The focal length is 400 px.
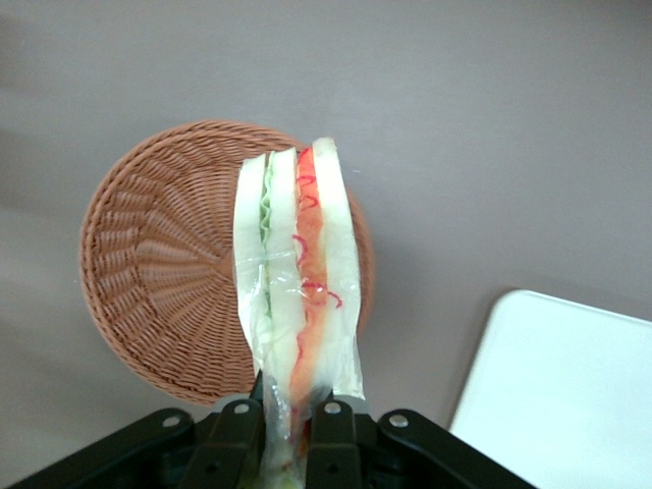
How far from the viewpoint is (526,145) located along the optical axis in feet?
1.363

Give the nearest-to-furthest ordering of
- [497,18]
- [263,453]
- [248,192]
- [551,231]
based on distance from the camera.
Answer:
[263,453] < [248,192] < [497,18] < [551,231]

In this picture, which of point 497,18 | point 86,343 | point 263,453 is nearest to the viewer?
point 263,453

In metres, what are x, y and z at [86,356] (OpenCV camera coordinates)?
(-0.290, 0.127, 0.468)

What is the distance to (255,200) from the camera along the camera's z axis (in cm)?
17.4

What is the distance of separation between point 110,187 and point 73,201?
0.096m

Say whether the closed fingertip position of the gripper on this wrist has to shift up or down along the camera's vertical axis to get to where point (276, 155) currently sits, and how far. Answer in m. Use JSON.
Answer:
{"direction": "up", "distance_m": 0.098}

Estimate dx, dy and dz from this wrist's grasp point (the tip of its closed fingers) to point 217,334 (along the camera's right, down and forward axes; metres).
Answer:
(-0.114, 0.043, 0.282)

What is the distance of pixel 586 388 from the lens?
0.463 meters

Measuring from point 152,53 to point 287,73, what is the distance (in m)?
0.141

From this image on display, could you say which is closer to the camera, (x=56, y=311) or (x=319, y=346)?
(x=319, y=346)

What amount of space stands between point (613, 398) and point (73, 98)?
2.274 ft

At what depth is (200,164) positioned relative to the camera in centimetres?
40.8

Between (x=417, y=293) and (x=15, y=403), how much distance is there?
0.503 metres

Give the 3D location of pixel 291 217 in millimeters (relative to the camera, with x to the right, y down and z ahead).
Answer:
(-15, -14, 165)

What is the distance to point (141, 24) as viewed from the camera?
0.400m

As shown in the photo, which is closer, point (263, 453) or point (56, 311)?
point (263, 453)

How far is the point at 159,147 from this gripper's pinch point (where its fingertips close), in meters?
0.288

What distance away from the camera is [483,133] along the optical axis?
16.30 inches

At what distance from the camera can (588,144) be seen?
414 mm

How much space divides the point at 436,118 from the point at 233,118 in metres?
0.213

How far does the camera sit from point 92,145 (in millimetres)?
422

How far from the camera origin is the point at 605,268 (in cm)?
43.8

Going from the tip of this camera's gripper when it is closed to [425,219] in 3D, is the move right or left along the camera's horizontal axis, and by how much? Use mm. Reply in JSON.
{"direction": "right", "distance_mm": 118}

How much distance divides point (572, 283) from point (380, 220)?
22.9 centimetres

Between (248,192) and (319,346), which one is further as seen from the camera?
(248,192)

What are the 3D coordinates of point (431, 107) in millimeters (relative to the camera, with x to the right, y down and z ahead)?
(107, -148, 410)
